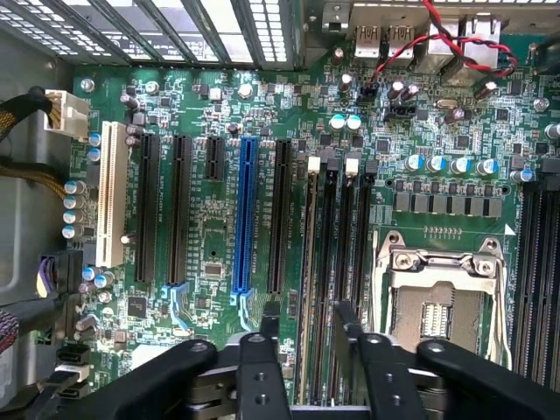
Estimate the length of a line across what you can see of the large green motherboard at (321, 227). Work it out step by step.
Actual span ≈ 20.1 cm
Edge pixels: (316, 64), (328, 400)
Span in pixels = √((328 − 316)² + (400 − 64)²) = 336 px
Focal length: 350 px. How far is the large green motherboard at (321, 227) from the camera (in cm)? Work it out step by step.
Distance = focal length × actual span / span in pixels = 350 × 20.1 / 336 = 20.9 cm
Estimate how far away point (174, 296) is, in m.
0.200
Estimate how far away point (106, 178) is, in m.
0.200
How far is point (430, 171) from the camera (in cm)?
20.1
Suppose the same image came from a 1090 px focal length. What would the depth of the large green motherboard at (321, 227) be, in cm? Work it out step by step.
Distance = focal length × actual span / span in pixels = 1090 × 20.1 / 336 = 65.2 cm
